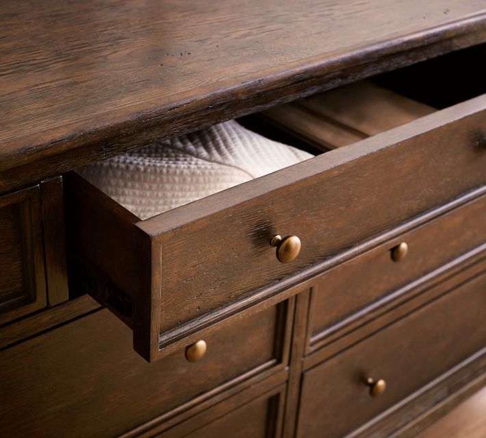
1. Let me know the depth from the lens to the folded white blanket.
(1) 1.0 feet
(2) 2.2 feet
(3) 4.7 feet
3
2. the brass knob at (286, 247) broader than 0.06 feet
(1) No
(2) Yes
2
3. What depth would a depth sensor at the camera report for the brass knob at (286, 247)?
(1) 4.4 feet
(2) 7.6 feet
1
